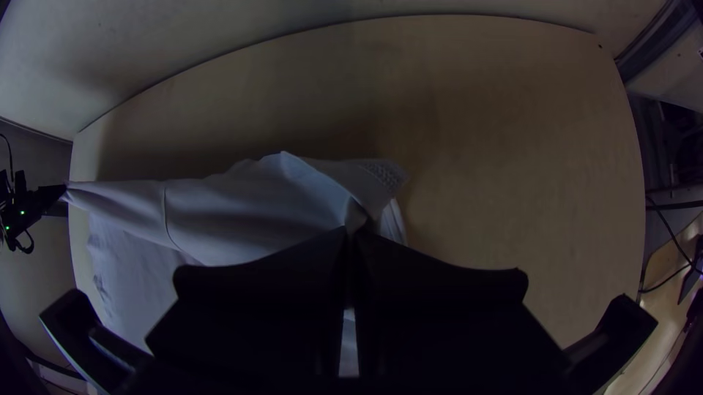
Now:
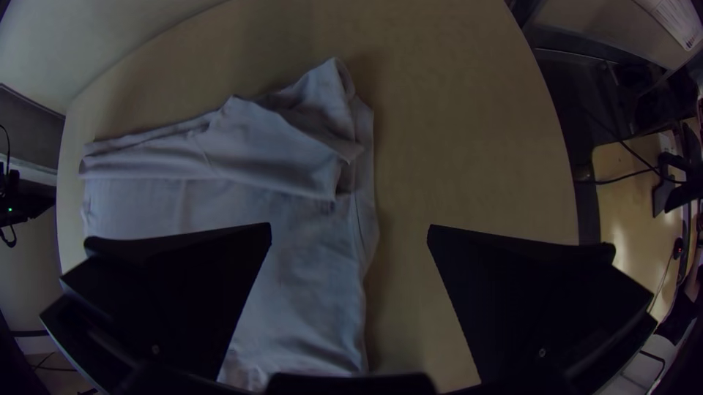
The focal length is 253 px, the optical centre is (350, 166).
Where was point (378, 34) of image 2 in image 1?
[485, 178]
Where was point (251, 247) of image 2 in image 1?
on the gripper
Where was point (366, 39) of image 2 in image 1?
[467, 188]
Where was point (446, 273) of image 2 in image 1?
on the gripper
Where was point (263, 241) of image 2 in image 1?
on the gripper
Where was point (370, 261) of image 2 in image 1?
out of view
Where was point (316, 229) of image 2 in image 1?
out of view
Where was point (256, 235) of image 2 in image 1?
on the gripper
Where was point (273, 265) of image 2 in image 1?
out of view
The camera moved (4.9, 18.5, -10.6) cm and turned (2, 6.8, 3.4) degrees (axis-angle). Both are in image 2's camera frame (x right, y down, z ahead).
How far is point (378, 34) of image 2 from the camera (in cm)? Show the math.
Same point in image 1: (485, 178)
Lens distortion: too large to triangulate
Estimated depth: about 29.7 cm
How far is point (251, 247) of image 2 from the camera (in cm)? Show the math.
Same point in image 1: it moves with the camera, so can't triangulate
Estimated depth: about 8.8 cm
